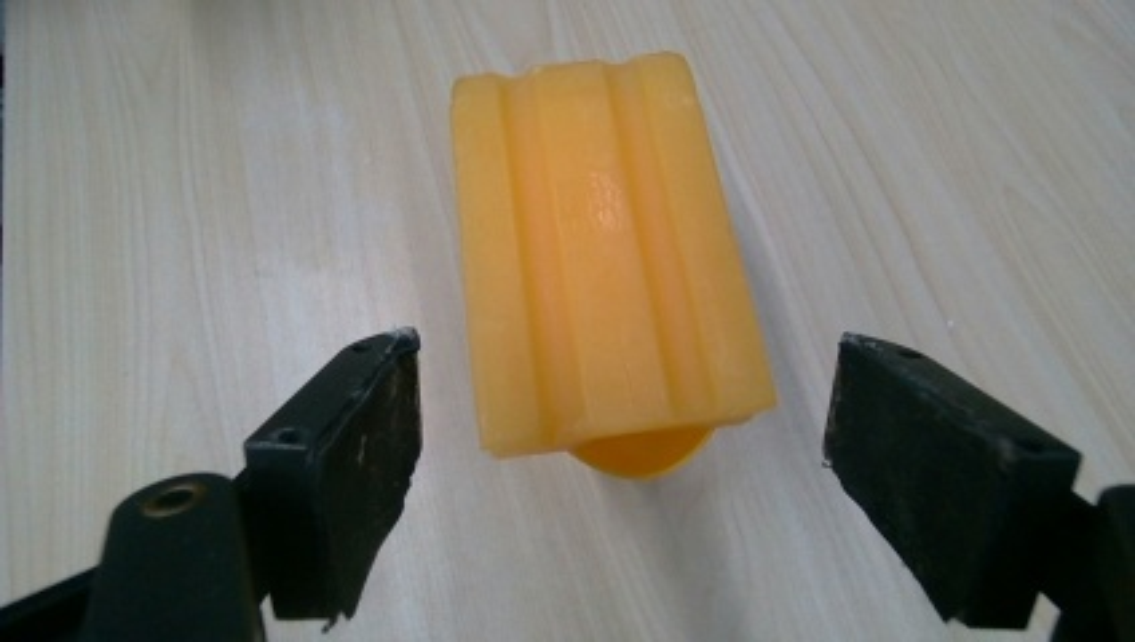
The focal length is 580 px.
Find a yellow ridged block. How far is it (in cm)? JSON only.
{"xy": [617, 349], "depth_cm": 13.9}
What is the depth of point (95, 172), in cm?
26.6
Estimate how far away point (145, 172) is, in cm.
26.5
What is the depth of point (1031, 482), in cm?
6.3
